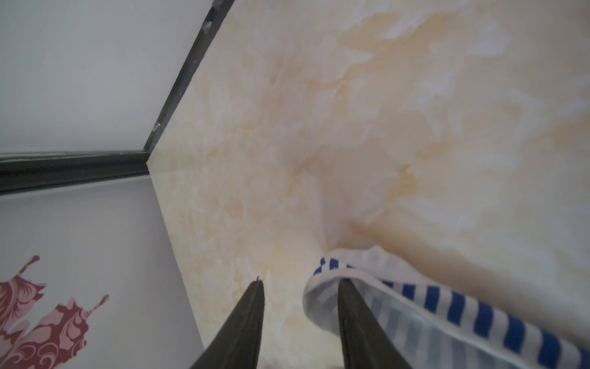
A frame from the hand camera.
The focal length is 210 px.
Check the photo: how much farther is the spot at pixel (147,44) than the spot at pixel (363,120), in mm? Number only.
104
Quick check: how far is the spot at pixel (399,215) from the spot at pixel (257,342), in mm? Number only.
86
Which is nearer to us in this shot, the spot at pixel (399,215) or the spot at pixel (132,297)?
spot at pixel (399,215)
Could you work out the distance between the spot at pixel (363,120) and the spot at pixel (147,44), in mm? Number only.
240
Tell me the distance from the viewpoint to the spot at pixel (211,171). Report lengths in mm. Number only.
209
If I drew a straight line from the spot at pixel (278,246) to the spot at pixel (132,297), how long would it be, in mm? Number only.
277
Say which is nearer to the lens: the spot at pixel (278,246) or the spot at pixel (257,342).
spot at pixel (257,342)
